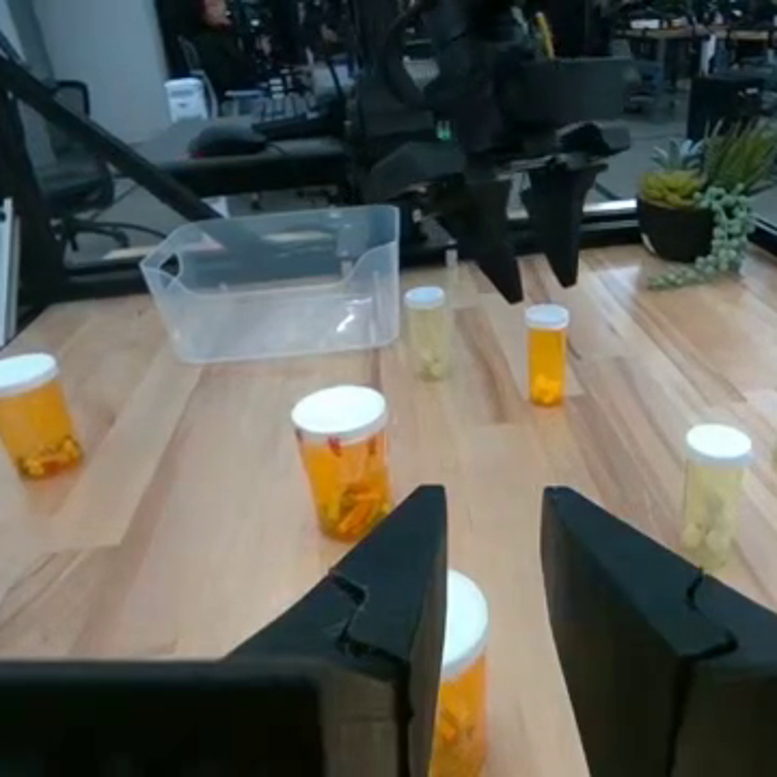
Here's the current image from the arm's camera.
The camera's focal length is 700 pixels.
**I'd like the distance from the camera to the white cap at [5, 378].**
about 15.5 in

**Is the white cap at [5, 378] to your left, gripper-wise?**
yes

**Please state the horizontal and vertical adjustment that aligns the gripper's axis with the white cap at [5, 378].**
10.1 in to the left; 2.9 in down

